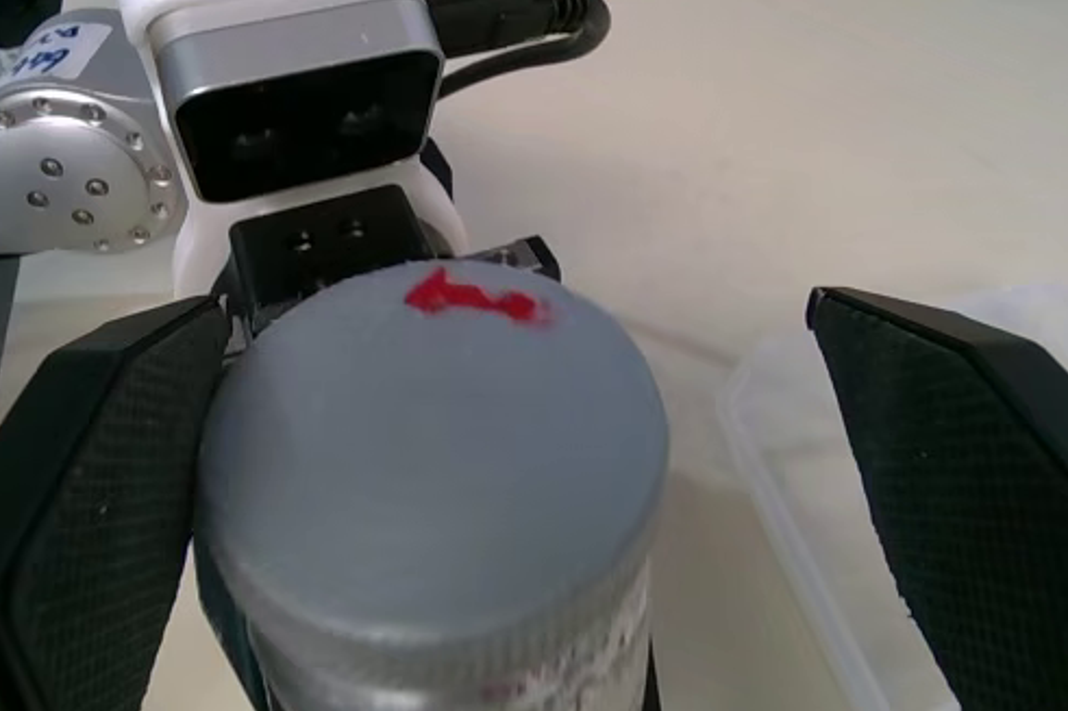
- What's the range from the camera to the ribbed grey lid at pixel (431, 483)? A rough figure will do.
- 3 in
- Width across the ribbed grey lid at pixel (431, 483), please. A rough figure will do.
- 2 in
